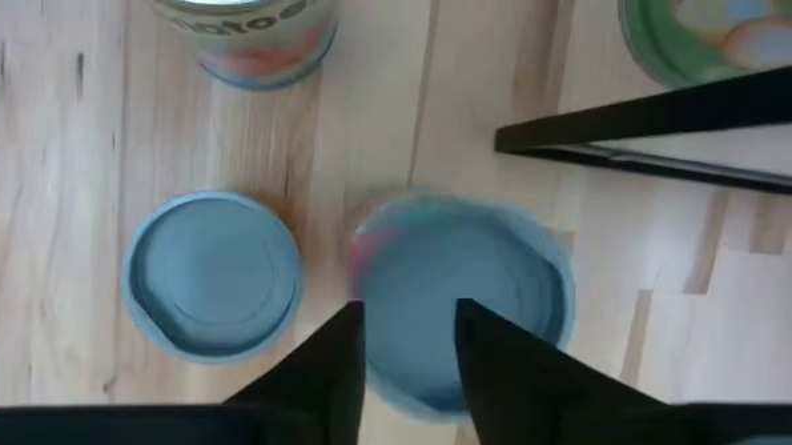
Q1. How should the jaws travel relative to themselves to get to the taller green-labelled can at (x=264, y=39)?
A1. About 3.8 centimeters to the left, 6.7 centimeters up and 2.8 centimeters forward.

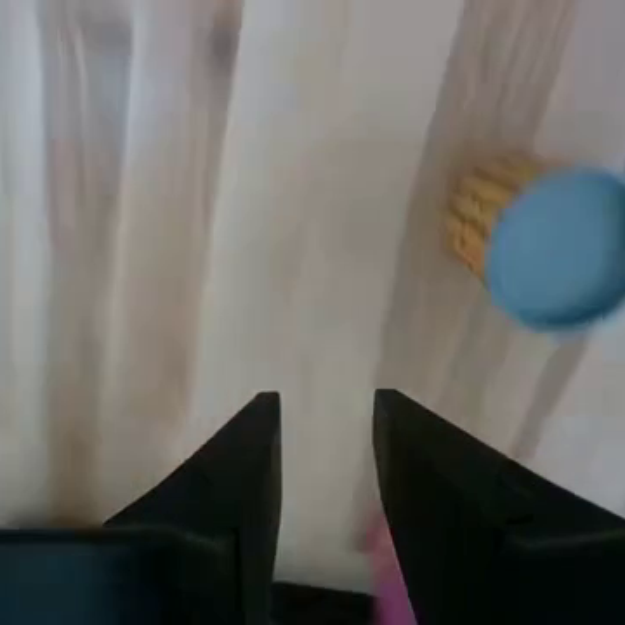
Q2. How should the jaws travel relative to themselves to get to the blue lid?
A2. About 10.4 centimeters to the right, 1.3 centimeters up and 11.6 centimeters forward.

